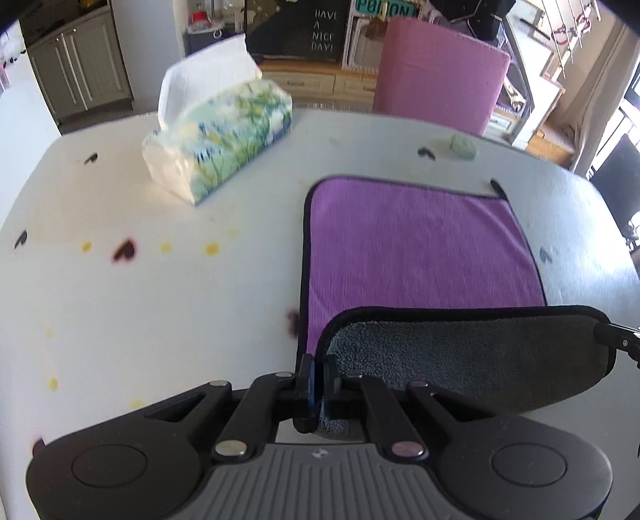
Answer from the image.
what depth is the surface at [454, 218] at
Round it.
13 in.
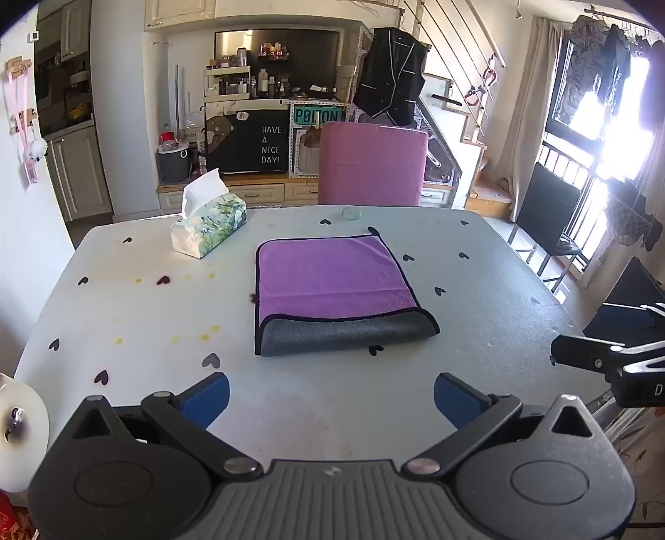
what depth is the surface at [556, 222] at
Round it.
57 in.
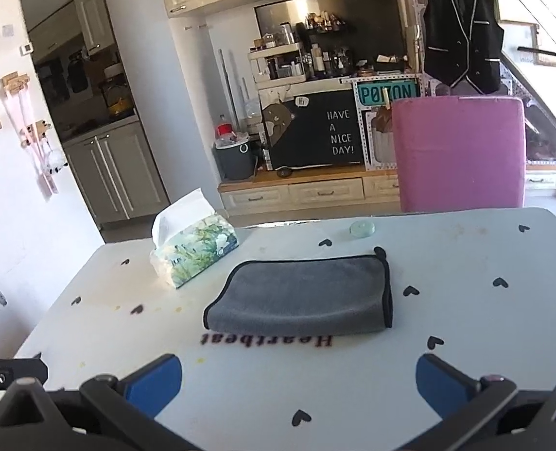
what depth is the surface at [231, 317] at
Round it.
22 in.
